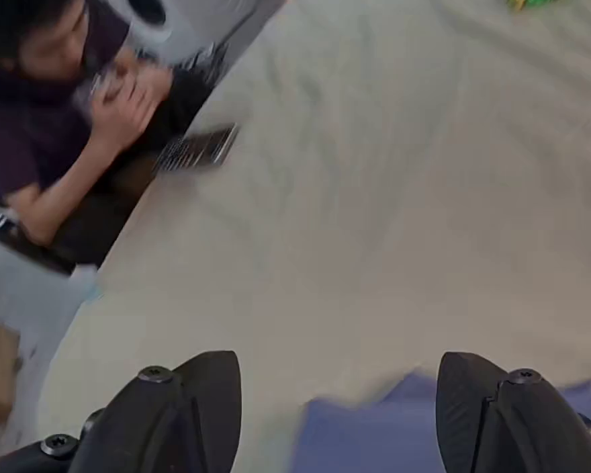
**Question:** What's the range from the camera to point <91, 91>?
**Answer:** roughly 21.7 inches

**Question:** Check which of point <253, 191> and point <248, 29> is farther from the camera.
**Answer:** point <248, 29>

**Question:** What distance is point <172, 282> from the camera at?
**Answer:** roughly 17.9 inches

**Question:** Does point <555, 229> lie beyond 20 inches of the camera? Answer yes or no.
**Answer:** no

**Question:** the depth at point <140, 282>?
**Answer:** roughly 19.2 inches

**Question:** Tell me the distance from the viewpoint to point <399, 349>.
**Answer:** roughly 11.1 inches

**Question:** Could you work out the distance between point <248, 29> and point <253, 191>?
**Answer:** roughly 81.6 inches

